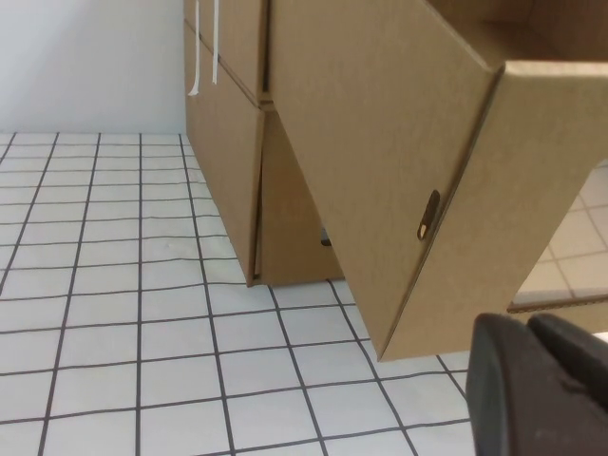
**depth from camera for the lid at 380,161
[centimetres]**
18.1 centimetres

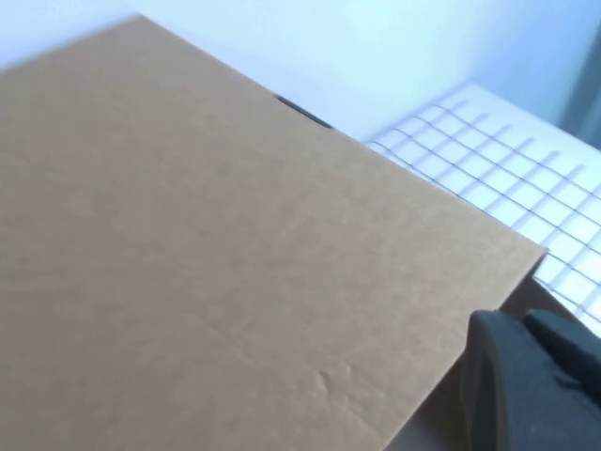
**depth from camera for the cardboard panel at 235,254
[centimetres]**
29.5 centimetres

